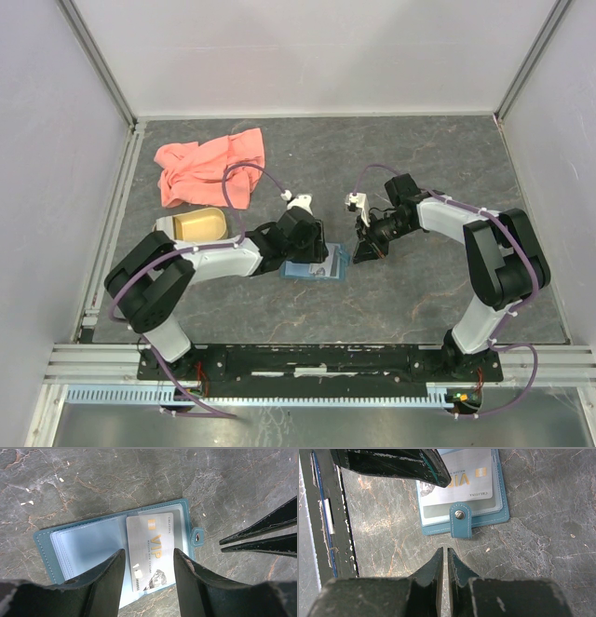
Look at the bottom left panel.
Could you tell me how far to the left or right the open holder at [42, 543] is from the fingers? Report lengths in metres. About 0.10 metres left, I think.
